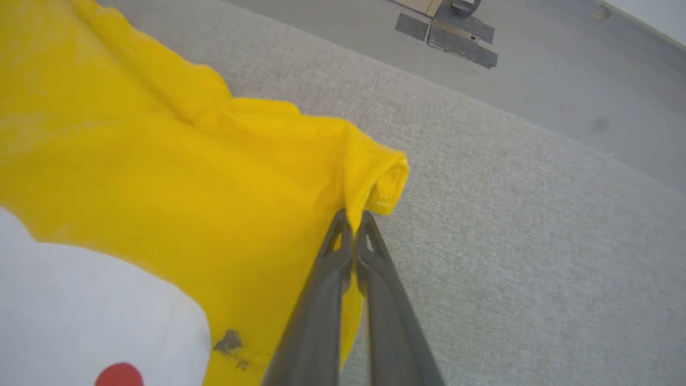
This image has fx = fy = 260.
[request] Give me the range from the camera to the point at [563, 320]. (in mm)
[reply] approximately 168mm
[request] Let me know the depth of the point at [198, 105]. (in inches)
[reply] approximately 6.3in
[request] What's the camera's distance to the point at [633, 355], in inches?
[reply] approximately 6.8in
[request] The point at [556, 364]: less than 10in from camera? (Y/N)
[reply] Y
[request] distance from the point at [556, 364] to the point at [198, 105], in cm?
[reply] approximately 27.3cm
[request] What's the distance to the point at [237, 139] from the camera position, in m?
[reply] approximately 0.148m
